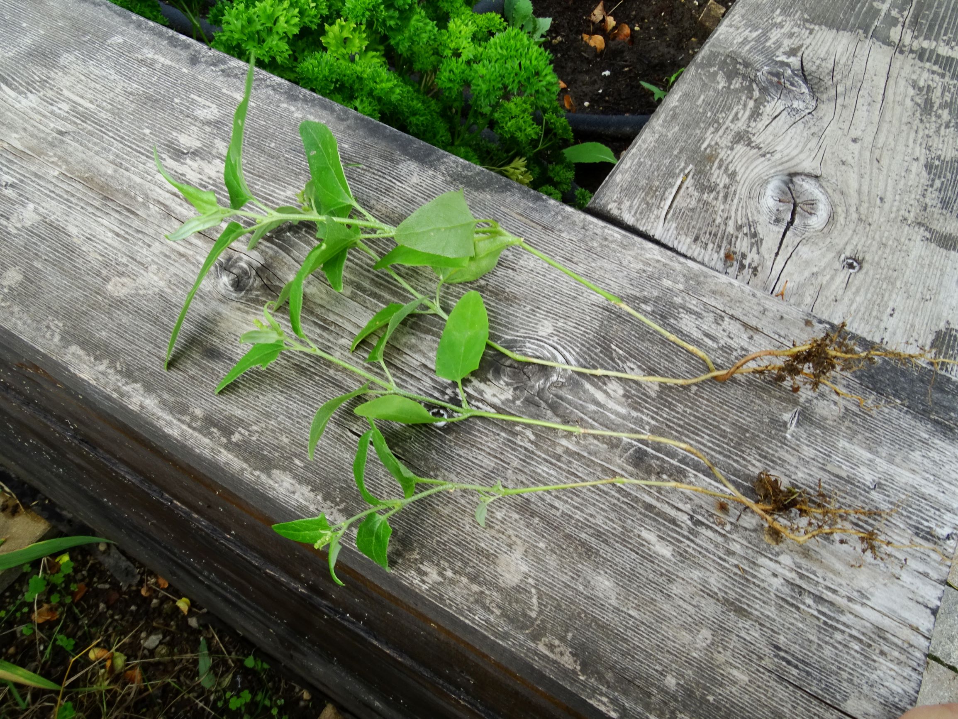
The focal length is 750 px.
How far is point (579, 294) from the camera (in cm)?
40.7
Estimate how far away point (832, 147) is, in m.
0.471
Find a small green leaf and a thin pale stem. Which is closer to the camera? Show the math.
Small green leaf: pixel (237, 147), depth ≈ 33.9 cm
Thin pale stem: pixel (619, 303), depth ≈ 39.9 cm
Comparison: 33.9 < 39.9
Closer to the camera: small green leaf
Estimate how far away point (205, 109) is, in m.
0.470
